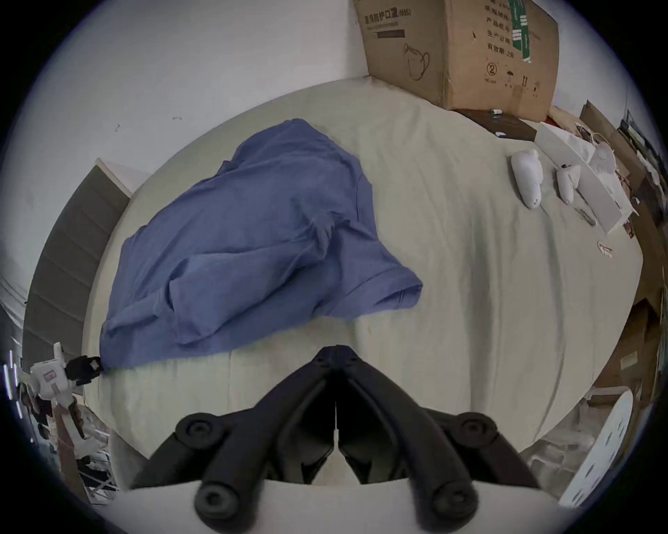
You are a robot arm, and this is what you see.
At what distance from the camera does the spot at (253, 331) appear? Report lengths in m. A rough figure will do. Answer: Approximately 0.17 metres.
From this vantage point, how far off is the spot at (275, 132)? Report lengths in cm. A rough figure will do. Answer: It's about 32 centimetres away.
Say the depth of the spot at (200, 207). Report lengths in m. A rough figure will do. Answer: Roughly 0.29 metres from the viewpoint.
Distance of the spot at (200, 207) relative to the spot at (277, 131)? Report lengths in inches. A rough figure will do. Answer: Around 8 inches, point to point.
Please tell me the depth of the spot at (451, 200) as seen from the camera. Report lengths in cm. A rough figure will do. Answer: Roughly 20 centimetres.
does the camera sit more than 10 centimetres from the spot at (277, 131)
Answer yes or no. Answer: Yes.
